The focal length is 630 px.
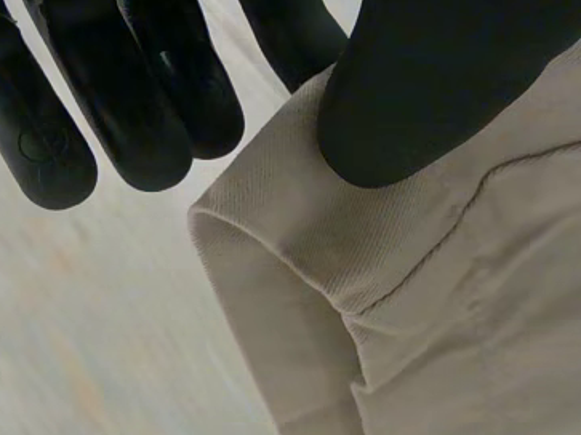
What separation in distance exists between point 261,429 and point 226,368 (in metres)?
0.062

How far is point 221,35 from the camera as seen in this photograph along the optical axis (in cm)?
72.1

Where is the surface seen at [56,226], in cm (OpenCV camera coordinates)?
(-24.9, 1.0, 64.8)

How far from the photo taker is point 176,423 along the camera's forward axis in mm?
562

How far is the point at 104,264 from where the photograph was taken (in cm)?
62.6

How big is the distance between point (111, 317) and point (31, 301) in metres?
0.091

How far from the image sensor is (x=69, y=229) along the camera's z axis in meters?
0.645

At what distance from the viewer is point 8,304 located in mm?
621

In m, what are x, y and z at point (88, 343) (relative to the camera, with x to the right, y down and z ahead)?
(-0.196, 0.123, 0.598)

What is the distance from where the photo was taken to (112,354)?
1.938 ft

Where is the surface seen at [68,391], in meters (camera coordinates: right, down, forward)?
(-0.211, 0.166, 0.583)

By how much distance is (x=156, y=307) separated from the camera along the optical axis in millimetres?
603

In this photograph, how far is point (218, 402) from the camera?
56.5 cm

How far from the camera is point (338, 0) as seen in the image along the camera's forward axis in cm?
71.5
